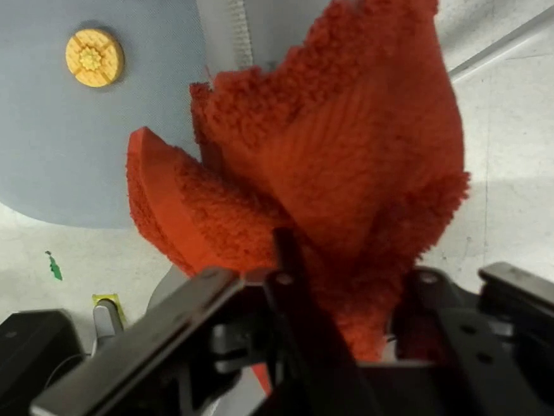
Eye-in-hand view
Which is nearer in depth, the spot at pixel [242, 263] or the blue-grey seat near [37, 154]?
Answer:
the spot at pixel [242, 263]
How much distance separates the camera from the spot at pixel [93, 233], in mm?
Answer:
approximately 1276 mm
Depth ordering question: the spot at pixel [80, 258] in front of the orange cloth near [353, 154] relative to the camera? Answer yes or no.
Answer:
no
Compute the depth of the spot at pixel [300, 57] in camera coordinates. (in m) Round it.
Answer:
approximately 0.15 m
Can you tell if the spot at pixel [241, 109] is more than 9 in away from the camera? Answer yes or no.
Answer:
no
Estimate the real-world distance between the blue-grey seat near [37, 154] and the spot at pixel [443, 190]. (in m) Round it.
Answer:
approximately 0.67 m
